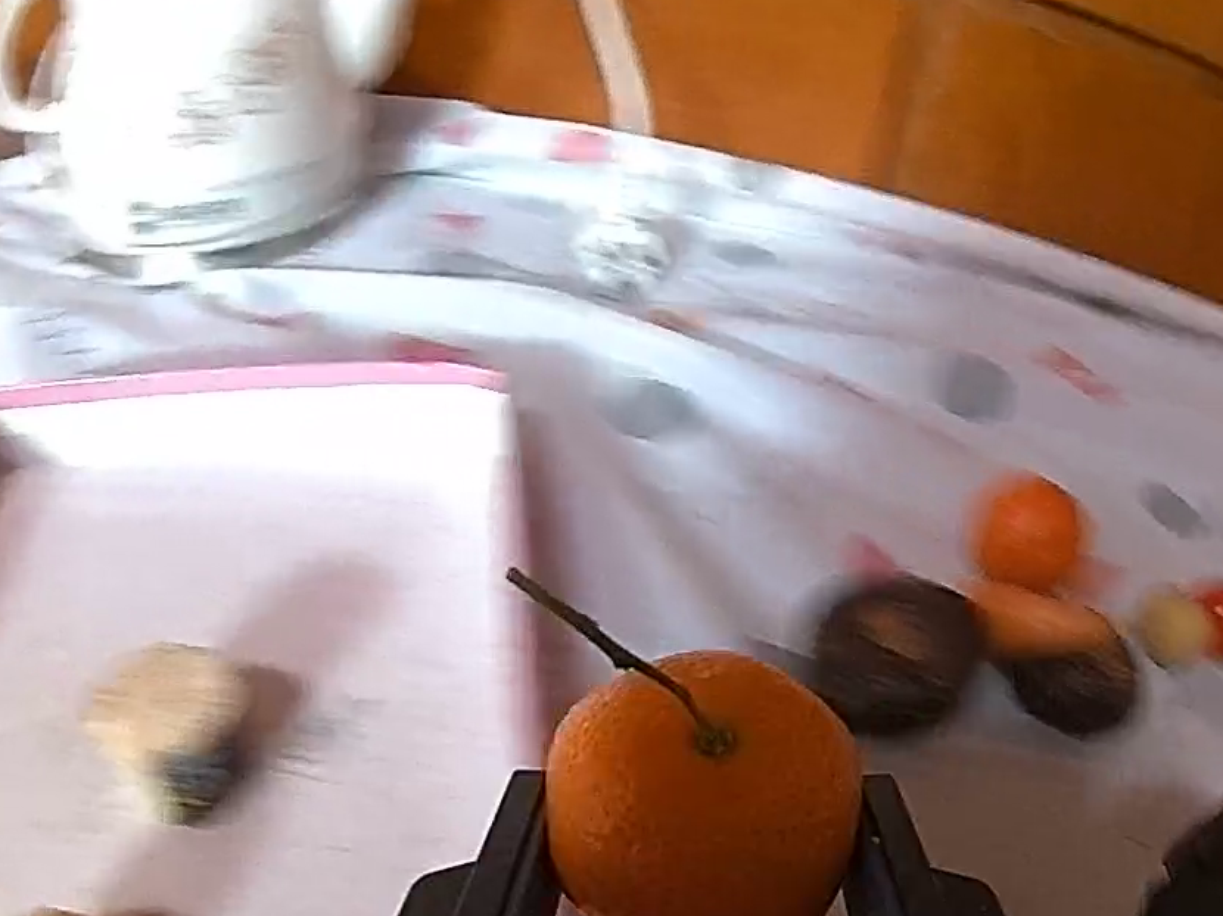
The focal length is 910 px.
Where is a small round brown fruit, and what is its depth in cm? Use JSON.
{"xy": [898, 650], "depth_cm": 21.8}
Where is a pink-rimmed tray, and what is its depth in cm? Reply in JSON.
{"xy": [317, 523], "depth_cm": 24.4}
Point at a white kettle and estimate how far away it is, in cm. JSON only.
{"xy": [209, 118], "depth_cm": 30.3}
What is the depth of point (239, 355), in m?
0.293
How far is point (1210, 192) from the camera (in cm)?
43.2
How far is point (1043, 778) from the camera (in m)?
0.226
